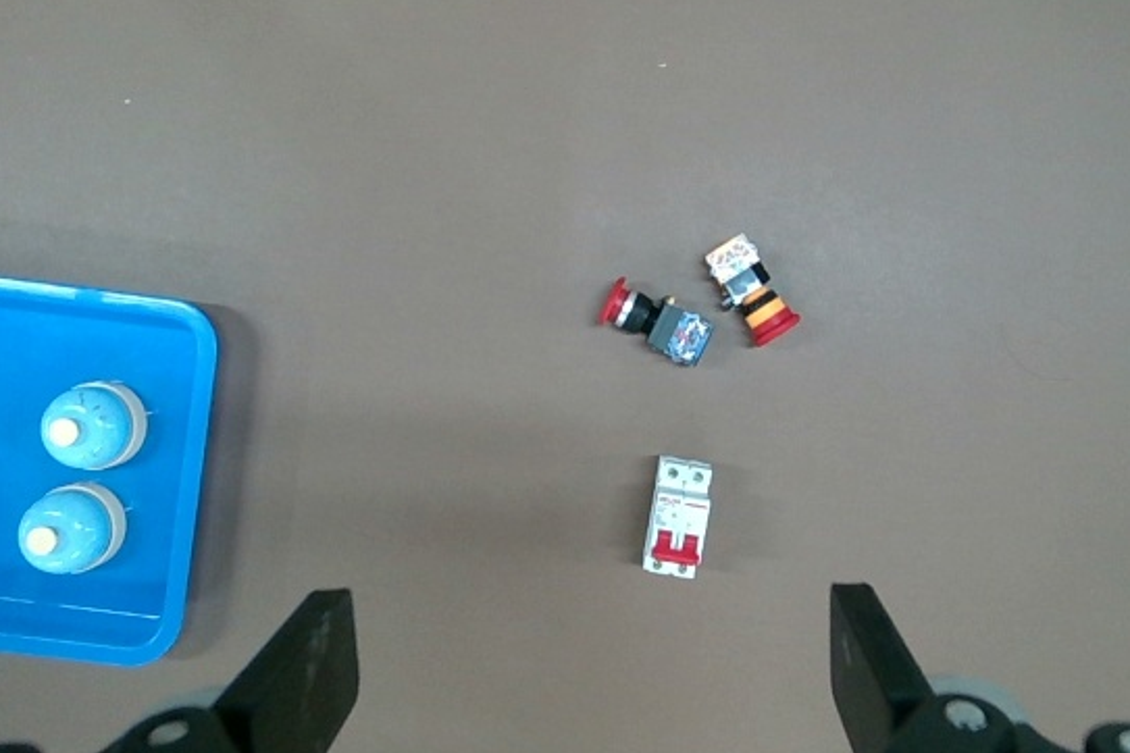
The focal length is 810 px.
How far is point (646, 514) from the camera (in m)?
0.595
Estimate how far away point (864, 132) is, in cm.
59.9
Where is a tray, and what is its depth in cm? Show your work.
Position in the image: (46, 340)
Edges: (58, 655), (99, 290)
Apparent span = √((99 − 58)² + (655 − 290)²) = 367 px
Physical span ≈ 26.2 cm
Depth = focal length × physical span ÷ apparent span = 810 × 26.2 ÷ 367 = 57.8 cm
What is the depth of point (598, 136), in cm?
60.0
